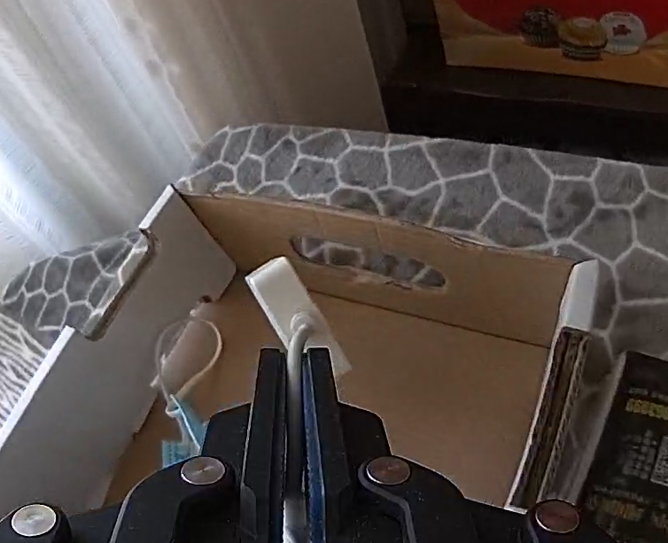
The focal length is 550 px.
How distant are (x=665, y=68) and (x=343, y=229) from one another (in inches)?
19.65

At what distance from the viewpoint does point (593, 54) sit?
20.19 inches

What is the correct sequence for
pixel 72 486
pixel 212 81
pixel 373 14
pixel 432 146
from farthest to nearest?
pixel 373 14
pixel 212 81
pixel 432 146
pixel 72 486

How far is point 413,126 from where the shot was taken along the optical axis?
64.1 centimetres

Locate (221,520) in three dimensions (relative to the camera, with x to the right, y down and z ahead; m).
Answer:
(-0.016, 0.038, 0.075)

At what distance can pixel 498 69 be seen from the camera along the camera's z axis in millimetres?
581

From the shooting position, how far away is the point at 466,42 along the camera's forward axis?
566 mm

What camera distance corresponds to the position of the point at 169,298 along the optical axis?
0.241 metres

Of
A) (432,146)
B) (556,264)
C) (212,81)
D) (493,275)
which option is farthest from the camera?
(212,81)

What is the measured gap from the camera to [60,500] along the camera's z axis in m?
0.203

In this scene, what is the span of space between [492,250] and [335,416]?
9.9 centimetres

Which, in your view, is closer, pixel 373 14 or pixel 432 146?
pixel 432 146

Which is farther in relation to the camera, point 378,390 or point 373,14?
point 373,14

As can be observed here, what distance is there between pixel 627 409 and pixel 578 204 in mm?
112

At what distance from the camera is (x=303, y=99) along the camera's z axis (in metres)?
0.476

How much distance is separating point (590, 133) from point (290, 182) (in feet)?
1.351

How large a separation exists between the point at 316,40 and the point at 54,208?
0.281 metres

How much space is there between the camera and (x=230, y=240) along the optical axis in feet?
0.823

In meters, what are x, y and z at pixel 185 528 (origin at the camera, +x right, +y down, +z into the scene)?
(-0.020, 0.037, 0.069)

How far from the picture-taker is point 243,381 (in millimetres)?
238

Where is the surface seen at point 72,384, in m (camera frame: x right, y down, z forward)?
(-0.106, 0.049, 0.202)

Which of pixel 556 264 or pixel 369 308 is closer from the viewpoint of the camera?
pixel 556 264

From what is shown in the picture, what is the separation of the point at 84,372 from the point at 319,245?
112 millimetres
